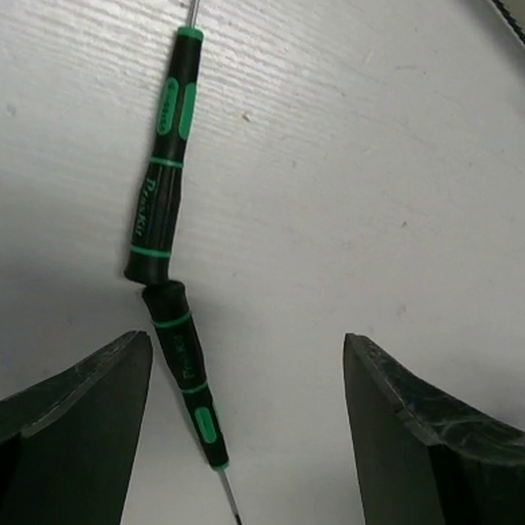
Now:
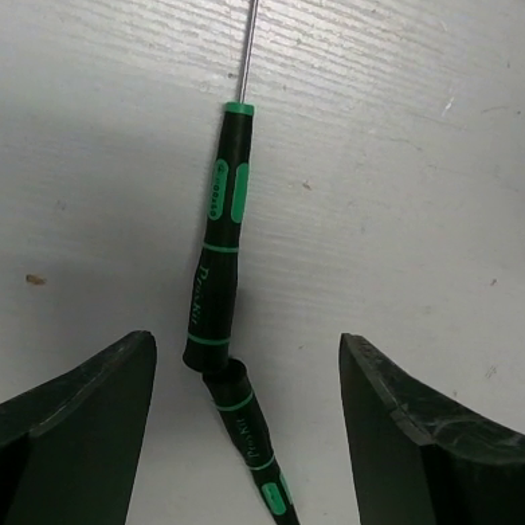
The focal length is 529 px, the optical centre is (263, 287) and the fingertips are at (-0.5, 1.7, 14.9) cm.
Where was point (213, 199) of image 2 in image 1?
[162, 115]
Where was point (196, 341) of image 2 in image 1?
[139, 252]
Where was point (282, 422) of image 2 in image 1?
[214, 347]
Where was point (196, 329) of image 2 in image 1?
[140, 240]
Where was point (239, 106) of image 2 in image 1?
[190, 31]
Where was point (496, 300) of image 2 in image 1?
[405, 241]
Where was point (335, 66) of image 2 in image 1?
[274, 10]
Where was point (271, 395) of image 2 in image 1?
[205, 318]
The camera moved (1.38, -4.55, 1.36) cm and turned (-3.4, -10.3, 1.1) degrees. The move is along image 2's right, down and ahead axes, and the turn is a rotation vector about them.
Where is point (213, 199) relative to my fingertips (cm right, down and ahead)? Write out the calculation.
Same point in image 1: (162, 115)
Lens distortion: small
With the camera's turn undone = (162, 115) rotated by (3.4, 10.3, -1.1) degrees = (254, 84)
Parallax in y = 84 - 199 = -115 px
Pixels from centre = 84 - 287 = -203 px
Depth = (focal length * move down - pixels from centre * move ahead) / parallax = (529 * (-4.55) - (-203) * 1.36) / (-115) = (-2406.95 - (-276.08)) / (-115) = -2130.87 / (-115) = 18.5 cm
Right of the camera = (x - centre x) * depth / focal length = (213 - 263) * 18.5 / 529 = -1.7 cm
Down from the camera = (y - centre y) * depth / focal length = (199 - 287) * 18.5 / 529 = -3.1 cm
Offset = (right, down, depth) - fingertips = (-1.7, -3.1, 18.5) - (-0.5, 1.7, 14.9) = (-1.2, -4.8, 3.6) cm
Between the fingers? no
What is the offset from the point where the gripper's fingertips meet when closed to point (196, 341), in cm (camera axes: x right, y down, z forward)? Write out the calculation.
Same point in image 1: (139, 252)
Lens distortion: small
With the camera's turn undone = (139, 252) rotated by (3.4, 10.3, -1.1) degrees = (235, 223)
Parallax in y = 223 - 341 = -118 px
Pixels from centre = 223 - 287 = -64 px
Depth = (focal length * move down - pixels from centre * move ahead) / parallax = (529 * (-4.55) - (-64) * 1.36) / (-118) = (-2406.95 - (-87.04)) / (-118) = -2319.91 / (-118) = 19.7 cm
Right of the camera = (x - centre x) * depth / focal length = (196 - 263) * 19.7 / 529 = -2.5 cm
Down from the camera = (y - centre y) * depth / focal length = (341 - 287) * 19.7 / 529 = 2.0 cm
Offset = (right, down, depth) - fingertips = (-2.5, 2.0, 19.7) - (-0.5, 1.7, 14.9) = (-2.0, 0.3, 4.8) cm
Between the fingers? no
